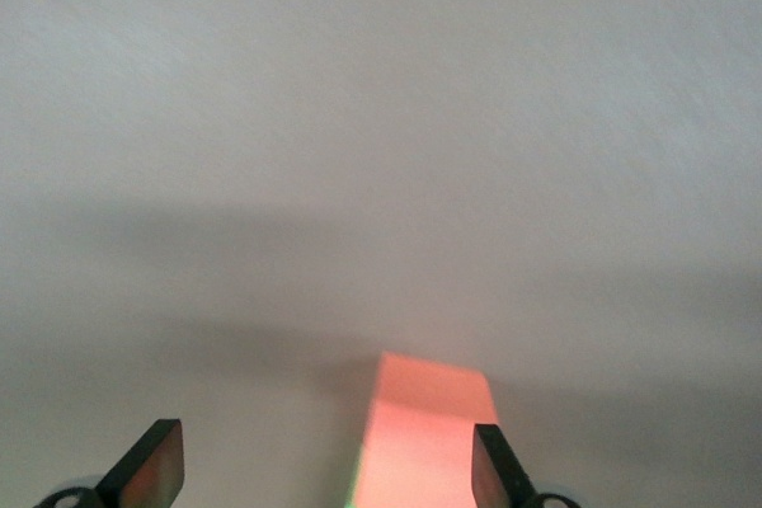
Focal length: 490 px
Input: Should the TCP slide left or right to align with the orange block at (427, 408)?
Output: Right
